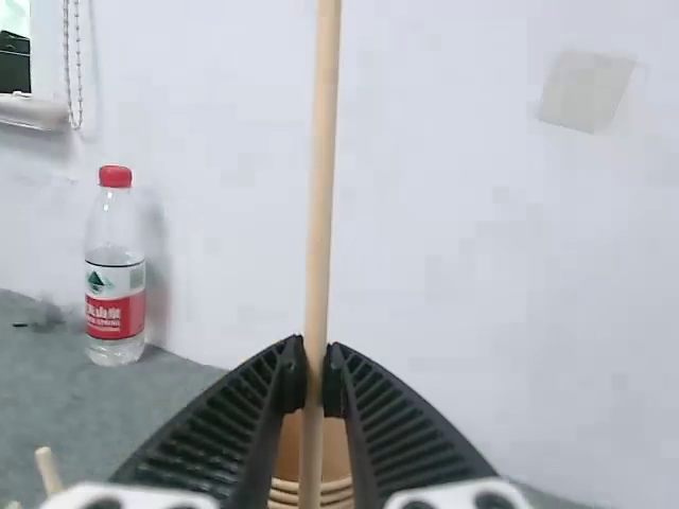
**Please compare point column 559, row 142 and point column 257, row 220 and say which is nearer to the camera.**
In the depth comparison of point column 559, row 142 and point column 257, row 220, the closer one is point column 559, row 142.

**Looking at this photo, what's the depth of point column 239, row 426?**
The range from the camera to point column 239, row 426 is 9.3 centimeters.

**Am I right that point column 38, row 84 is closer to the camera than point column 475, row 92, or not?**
No

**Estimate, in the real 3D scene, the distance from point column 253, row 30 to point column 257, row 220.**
Going straight from point column 253, row 30 to point column 257, row 220 covers 20.2 centimeters.

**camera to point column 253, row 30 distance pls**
Looking through the camera, point column 253, row 30 is about 50.9 centimeters away.

